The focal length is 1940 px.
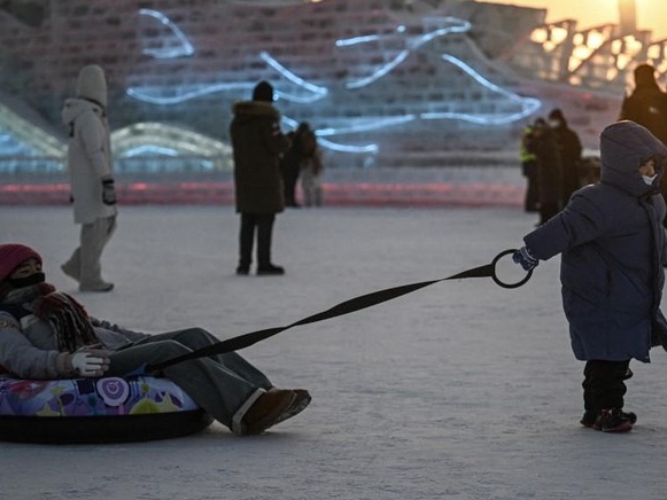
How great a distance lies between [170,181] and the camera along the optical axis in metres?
40.0

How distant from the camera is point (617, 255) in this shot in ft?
22.6

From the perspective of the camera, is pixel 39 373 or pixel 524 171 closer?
pixel 39 373

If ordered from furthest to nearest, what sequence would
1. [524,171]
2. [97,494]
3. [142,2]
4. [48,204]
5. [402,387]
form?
1. [142,2]
2. [48,204]
3. [524,171]
4. [402,387]
5. [97,494]

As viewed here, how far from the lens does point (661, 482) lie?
5.86 meters

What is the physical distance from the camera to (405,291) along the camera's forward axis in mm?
6707

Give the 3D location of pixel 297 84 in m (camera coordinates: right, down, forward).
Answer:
(-0.76, -3.53, 41.29)

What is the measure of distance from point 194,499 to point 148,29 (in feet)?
127

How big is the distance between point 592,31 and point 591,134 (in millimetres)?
2757

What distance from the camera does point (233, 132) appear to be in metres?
15.6

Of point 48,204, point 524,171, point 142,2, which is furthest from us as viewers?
point 142,2

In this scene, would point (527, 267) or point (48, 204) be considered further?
point (48, 204)

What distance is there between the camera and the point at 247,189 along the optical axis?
1528 centimetres

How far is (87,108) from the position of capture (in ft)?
43.4

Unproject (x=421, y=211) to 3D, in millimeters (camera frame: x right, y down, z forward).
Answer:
(1379, -600, 30249)

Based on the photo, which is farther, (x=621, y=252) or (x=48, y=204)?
(x=48, y=204)

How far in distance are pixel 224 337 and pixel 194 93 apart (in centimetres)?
3270

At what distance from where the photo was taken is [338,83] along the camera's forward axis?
134 feet

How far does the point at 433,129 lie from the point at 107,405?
109ft

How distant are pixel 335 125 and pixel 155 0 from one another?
225 inches

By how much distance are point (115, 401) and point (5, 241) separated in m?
14.9

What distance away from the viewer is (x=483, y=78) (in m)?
39.0

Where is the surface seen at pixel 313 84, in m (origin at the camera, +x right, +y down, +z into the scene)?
(-0.41, -3.52, 41.16)
